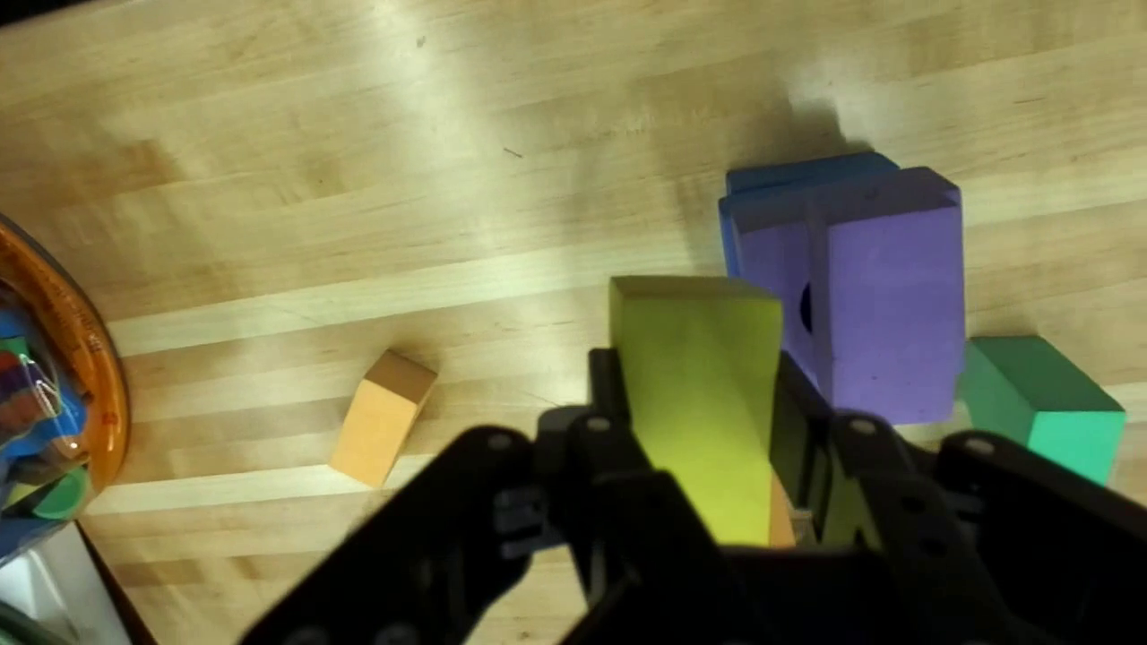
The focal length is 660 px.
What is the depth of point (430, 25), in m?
0.33
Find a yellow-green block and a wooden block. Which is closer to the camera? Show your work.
Yellow-green block: pixel (694, 325), depth ≈ 15.2 cm
Wooden block: pixel (396, 383), depth ≈ 39.6 cm
Comparison: 15.2 < 39.6
Closer: yellow-green block
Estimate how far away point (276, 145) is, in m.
0.37
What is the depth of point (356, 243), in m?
0.39
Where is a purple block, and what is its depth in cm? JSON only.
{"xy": [849, 245], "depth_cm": 22.7}
